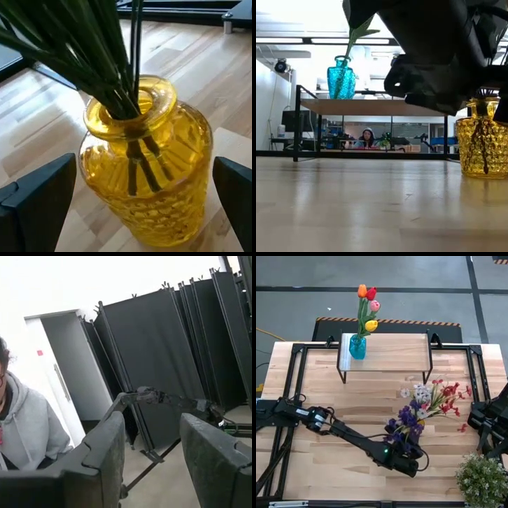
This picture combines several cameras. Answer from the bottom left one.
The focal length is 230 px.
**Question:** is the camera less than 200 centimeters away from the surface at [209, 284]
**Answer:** no

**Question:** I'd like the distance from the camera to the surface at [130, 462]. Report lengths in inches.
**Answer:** 106.3 inches

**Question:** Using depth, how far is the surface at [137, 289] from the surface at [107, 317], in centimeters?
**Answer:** 83.0 centimeters

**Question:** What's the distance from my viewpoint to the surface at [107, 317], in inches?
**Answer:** 97.7 inches

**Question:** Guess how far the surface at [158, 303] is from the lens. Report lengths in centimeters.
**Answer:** 269.0 centimeters

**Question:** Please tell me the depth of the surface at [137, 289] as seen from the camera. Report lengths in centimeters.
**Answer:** 301.2 centimeters

